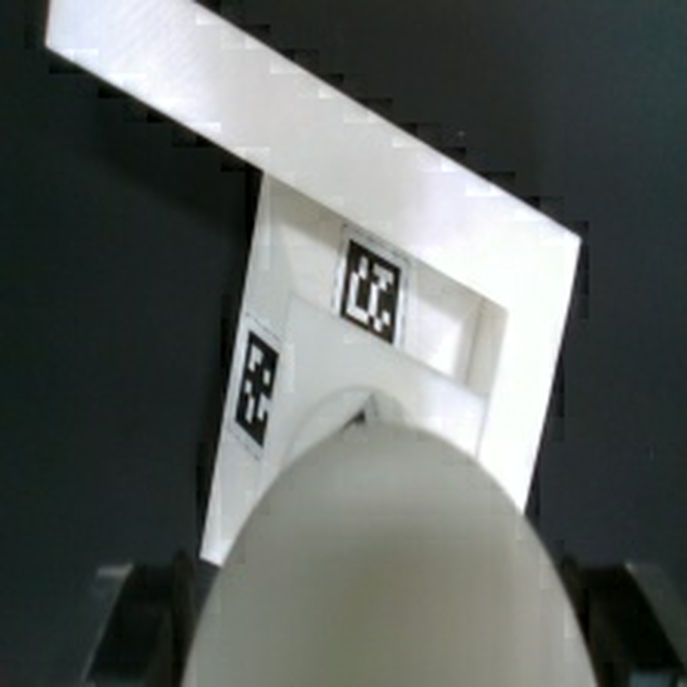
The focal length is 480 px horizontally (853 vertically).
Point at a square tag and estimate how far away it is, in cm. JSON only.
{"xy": [369, 277], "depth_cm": 17.5}
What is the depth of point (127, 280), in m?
0.18
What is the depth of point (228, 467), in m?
0.18
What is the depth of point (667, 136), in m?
0.20
